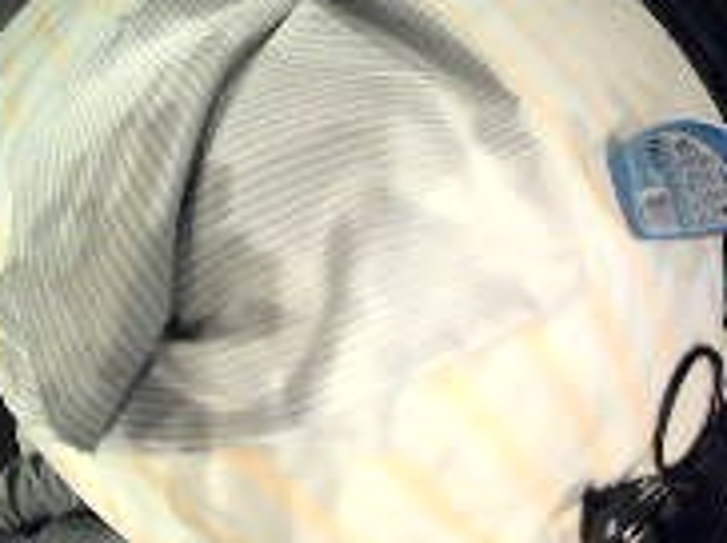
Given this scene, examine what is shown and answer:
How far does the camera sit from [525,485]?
0.181m

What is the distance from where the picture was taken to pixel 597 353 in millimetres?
196

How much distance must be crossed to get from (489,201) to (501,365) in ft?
0.343

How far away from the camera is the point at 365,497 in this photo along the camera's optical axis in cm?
16.4

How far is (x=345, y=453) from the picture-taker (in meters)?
0.165

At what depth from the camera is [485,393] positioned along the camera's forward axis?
0.593 ft

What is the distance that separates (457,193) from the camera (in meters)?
0.179

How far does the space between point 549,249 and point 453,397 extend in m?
0.120

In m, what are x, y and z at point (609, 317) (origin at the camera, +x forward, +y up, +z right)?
(0.199, -0.027, 0.197)

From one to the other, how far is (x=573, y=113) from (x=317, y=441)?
317 mm

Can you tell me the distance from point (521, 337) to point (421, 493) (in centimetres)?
12.7

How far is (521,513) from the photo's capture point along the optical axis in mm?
178

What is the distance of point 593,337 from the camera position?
0.196 m

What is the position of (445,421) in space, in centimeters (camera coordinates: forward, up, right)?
(17.6, -9.4, 5.4)

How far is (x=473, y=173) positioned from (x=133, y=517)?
0.348 metres

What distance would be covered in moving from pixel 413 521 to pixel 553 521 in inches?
5.68

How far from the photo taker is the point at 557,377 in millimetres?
189

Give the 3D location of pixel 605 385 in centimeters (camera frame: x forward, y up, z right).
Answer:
(19.6, -8.2, 20.2)
